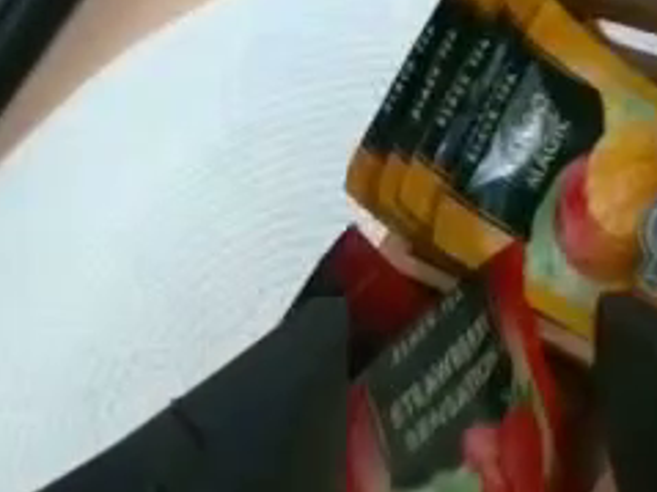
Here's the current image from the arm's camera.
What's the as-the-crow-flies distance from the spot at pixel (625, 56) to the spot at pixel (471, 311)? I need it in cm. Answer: Approx. 8.8cm
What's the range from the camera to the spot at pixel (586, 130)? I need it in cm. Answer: Approx. 21.4cm
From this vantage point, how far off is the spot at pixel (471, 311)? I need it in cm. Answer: Approx. 17.7cm
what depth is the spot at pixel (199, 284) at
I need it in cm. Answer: Approx. 29.5cm
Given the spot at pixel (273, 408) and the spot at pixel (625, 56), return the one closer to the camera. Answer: The spot at pixel (273, 408)
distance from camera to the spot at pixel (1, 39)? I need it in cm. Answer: Approx. 36.3cm
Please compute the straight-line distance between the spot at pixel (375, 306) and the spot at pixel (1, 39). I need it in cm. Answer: Approx. 25.0cm
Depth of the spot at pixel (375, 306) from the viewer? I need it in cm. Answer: Approx. 18.0cm
